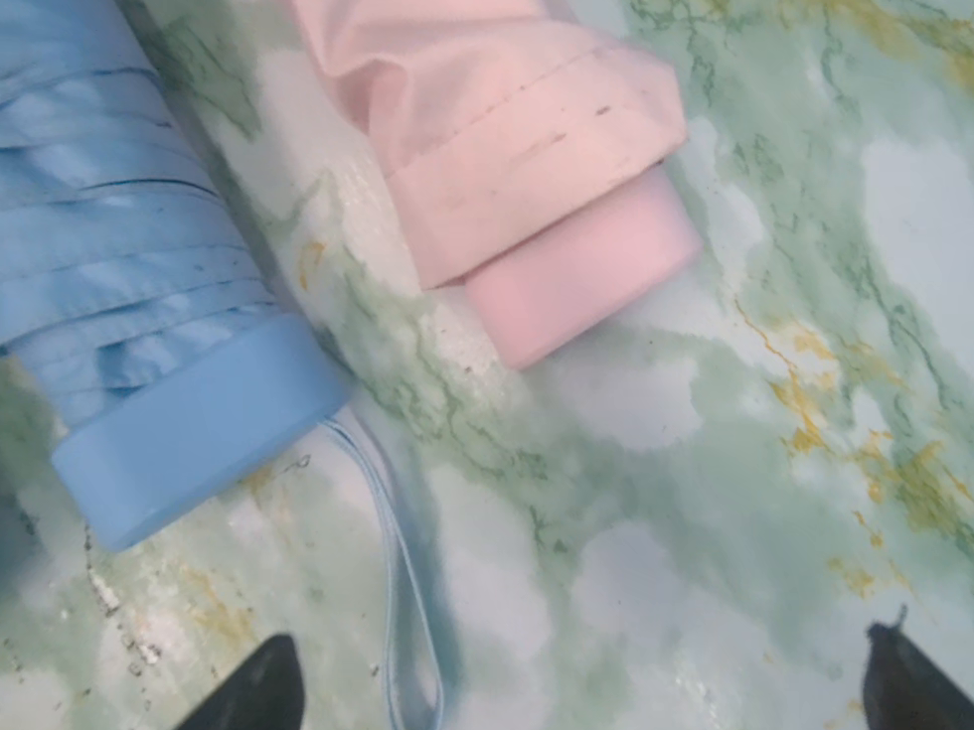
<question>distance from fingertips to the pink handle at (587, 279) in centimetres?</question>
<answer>Distance from the fingertips to the pink handle at (587, 279): 7.5 cm.</answer>
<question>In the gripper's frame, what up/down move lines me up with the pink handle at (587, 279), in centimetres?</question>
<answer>Move 2.5 cm up.</answer>
